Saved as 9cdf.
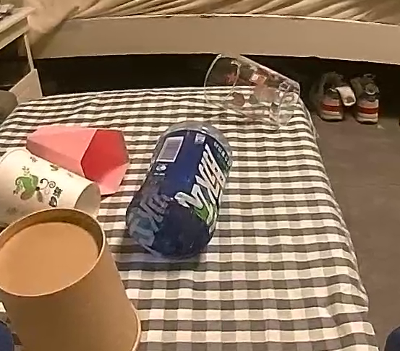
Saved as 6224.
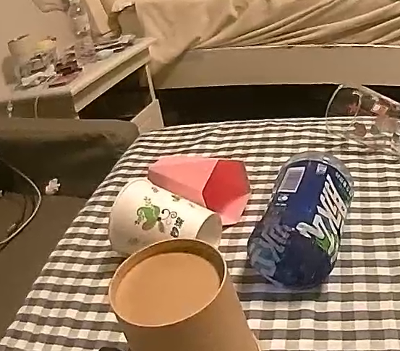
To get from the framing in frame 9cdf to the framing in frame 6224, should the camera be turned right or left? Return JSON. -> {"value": "left"}
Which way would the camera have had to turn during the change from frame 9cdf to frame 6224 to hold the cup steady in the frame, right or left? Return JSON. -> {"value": "right"}
